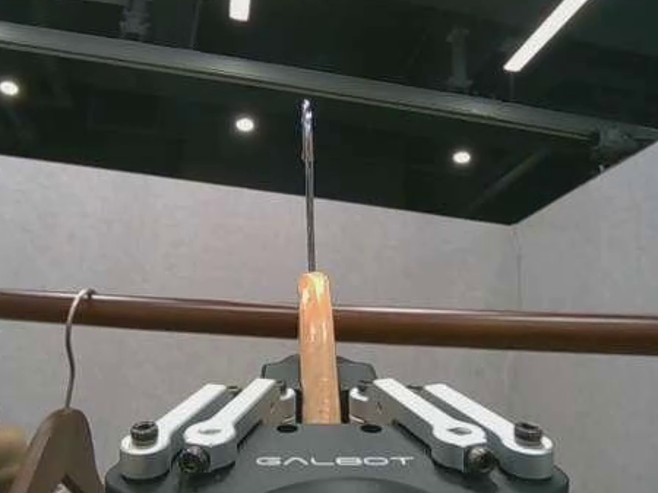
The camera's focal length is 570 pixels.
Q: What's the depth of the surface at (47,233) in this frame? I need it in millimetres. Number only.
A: 1271
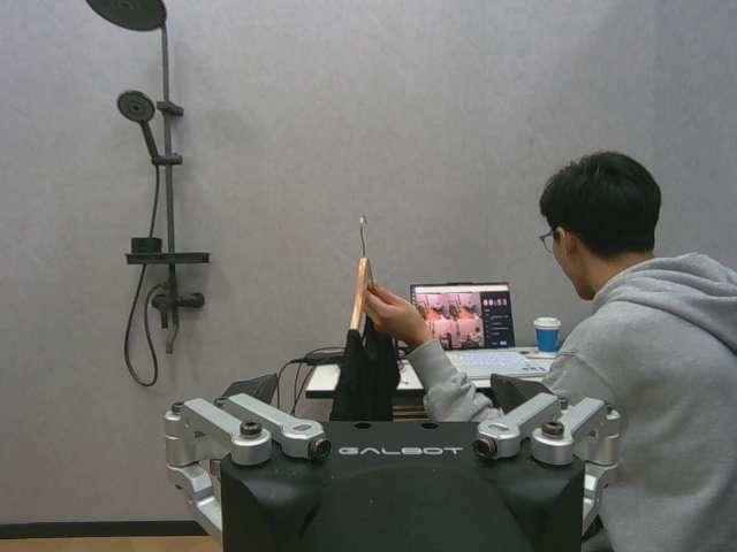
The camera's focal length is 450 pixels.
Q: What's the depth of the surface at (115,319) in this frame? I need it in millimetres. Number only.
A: 1731
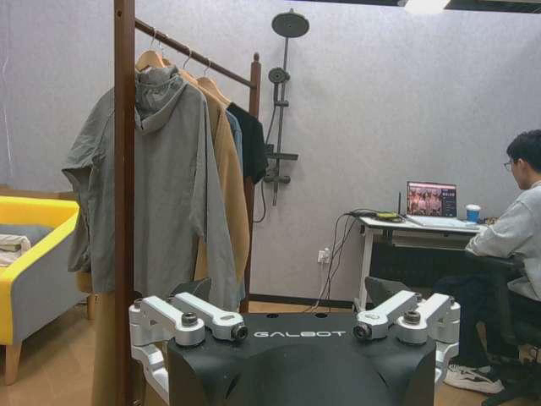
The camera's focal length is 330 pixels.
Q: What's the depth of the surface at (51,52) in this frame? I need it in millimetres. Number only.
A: 2492
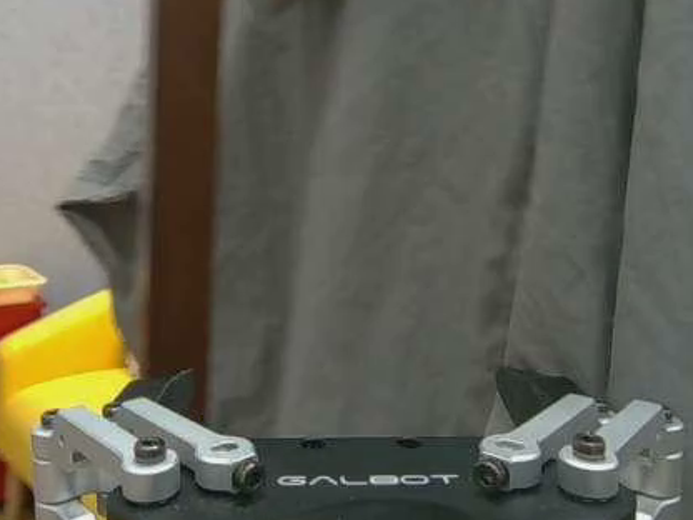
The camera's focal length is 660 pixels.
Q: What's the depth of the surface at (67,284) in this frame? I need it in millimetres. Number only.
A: 1965
